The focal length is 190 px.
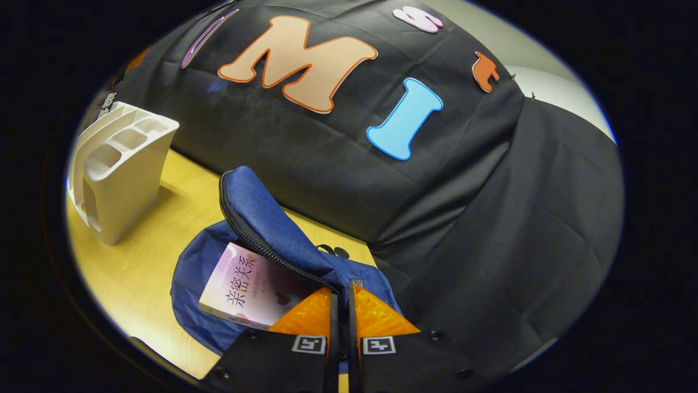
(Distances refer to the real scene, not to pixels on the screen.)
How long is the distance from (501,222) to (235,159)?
3.292ft

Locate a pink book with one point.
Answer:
(247, 288)

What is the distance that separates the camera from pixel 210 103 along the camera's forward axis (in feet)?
1.18

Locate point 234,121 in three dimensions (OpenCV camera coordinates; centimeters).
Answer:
(-31.9, -24.2, 41.4)

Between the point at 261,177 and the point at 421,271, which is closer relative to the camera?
the point at 261,177

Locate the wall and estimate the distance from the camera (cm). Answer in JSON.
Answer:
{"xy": [315, 162], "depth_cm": 52.5}

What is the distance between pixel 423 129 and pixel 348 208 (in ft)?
1.26

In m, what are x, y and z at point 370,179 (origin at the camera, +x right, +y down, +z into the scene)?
(0.068, -0.060, 0.580)

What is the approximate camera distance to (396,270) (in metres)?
0.77

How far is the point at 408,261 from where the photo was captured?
2.469ft

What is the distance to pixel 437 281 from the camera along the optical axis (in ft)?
2.25

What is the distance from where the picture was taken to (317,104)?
0.44 m

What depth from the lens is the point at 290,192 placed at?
0.56 m

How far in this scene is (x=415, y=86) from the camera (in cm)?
46.5

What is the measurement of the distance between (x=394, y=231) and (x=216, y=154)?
696mm

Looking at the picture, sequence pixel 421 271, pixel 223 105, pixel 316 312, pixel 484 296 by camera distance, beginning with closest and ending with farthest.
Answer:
pixel 316 312, pixel 223 105, pixel 484 296, pixel 421 271

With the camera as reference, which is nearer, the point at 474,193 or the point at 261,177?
the point at 261,177

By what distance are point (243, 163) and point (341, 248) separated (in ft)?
1.37

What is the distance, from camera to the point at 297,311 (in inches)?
3.49
